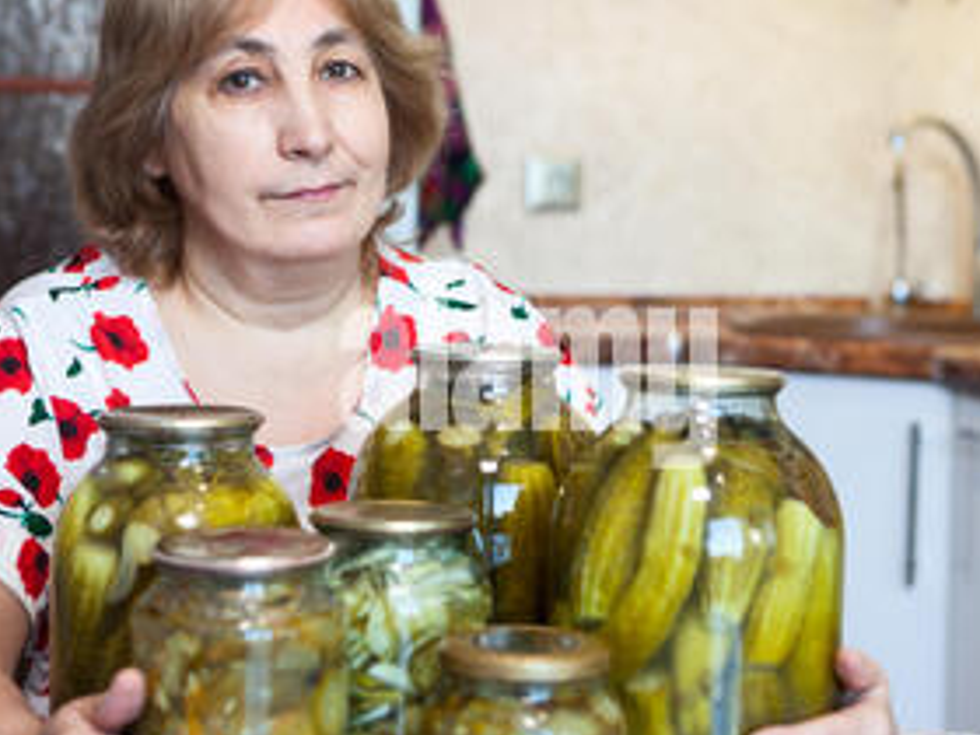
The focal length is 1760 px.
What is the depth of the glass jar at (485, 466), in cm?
89.9
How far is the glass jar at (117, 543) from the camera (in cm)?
83.5
